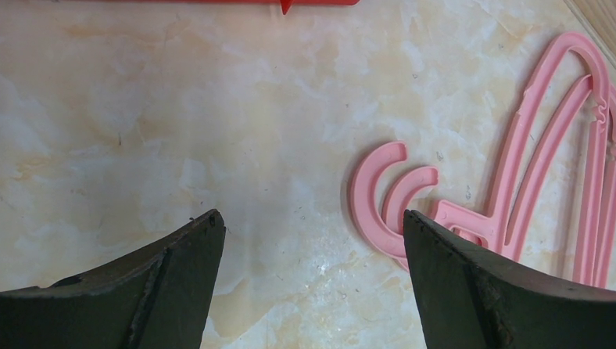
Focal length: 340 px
Distance from pixel (433, 135) to pixel (375, 338)?
a. 10.4 inches
b. 5.8 inches
c. 18.4 inches
d. 3.3 inches
b. 5.8 inches
What's the distance from my viewpoint to pixel (433, 135)?
a. 9.8 inches
b. 20.4 inches
c. 4.7 inches
a. 9.8 inches
How far back from pixel (338, 60) is pixel (530, 164) along the optical axis?
a. 1.1 inches
b. 2.3 inches
c. 4.6 inches
b. 2.3 inches
what's the real distance pixel (378, 262) to pixel (580, 29)
a. 22.8 inches
b. 12.5 inches
b. 12.5 inches
How far is pixel (375, 338) from where the picture was taken?
a. 13.4 inches
b. 8.6 inches
b. 8.6 inches
depth of pixel (580, 29)
a. 12.9 inches
b. 19.9 inches
c. 30.7 inches
a. 12.9 inches
Can you tell how far pixel (453, 52) is from the camera?
a. 5.4 inches
b. 10.4 inches
b. 10.4 inches
What's the distance to pixel (378, 262) from the camera position?
a. 3.1 inches
b. 8.8 inches
c. 15.0 inches
d. 5.2 inches
b. 8.8 inches
